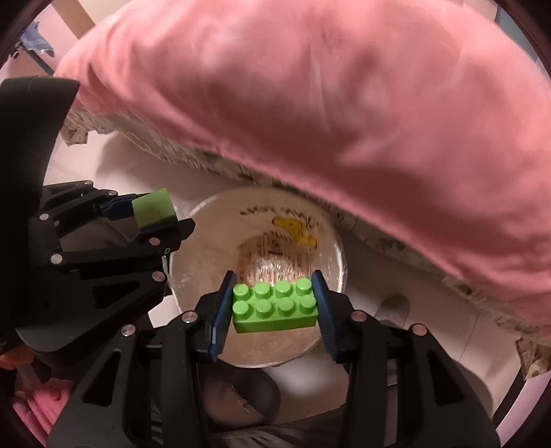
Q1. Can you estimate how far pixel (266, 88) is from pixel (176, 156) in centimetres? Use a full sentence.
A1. The direct distance between pixel (176, 156) and pixel (266, 88) works out to 26.3 cm.

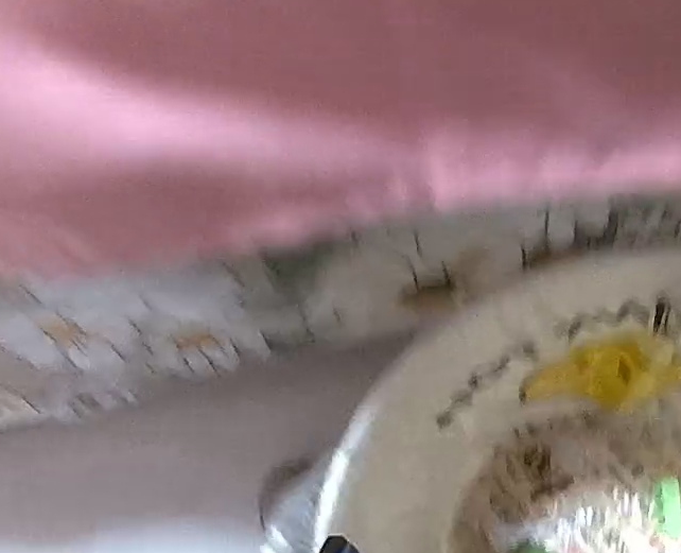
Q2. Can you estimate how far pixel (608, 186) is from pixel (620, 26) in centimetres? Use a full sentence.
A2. The direct distance between pixel (620, 26) and pixel (608, 186) works out to 4.6 cm.

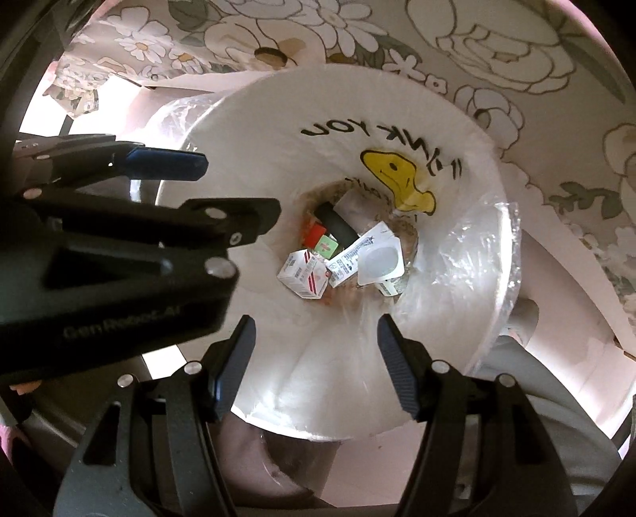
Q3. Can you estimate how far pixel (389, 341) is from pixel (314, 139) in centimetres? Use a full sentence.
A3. The direct distance between pixel (314, 139) and pixel (389, 341) works out to 20.1 cm.

